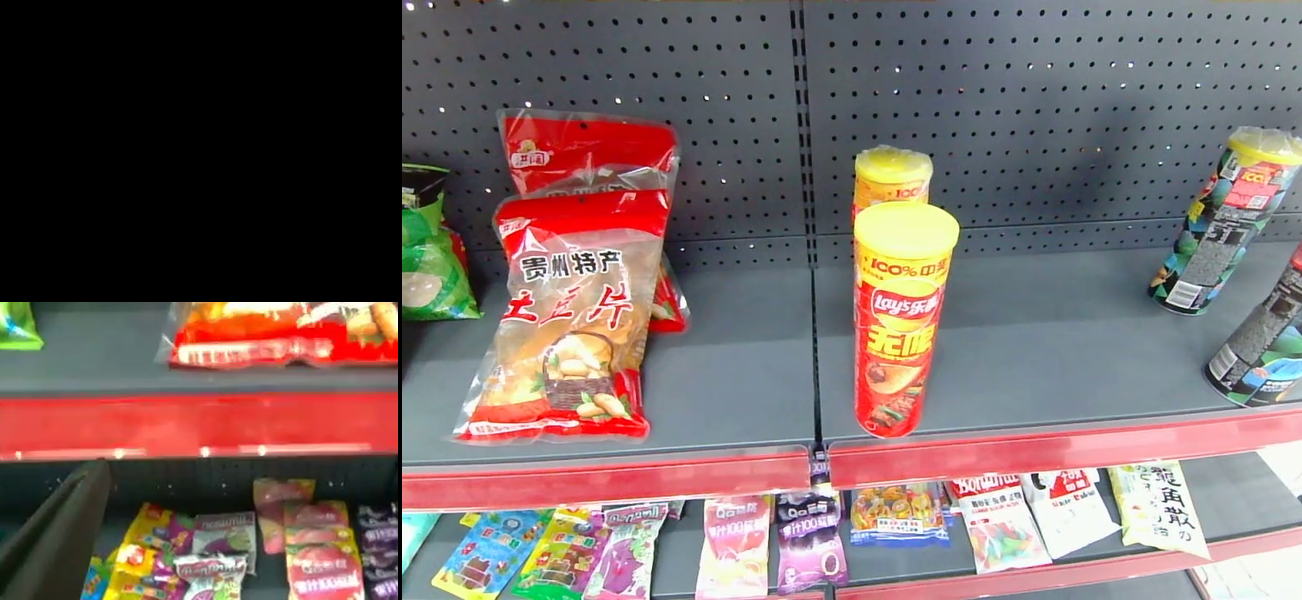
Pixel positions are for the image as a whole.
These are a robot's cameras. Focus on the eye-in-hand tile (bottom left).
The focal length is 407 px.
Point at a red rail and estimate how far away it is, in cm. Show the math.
Pixel: (238, 424)
Opposite edges: (237, 395), (238, 455)
Size in the image = √((238 − 237)² + (455 − 395)²) = 60 px
Physical size ≈ 3.9 cm
Distance = focal length × physical size ÷ size in the image = 407 × 3.9 ÷ 60 = 26.5 cm
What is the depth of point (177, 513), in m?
0.73
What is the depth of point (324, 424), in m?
0.27
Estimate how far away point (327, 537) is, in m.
0.66
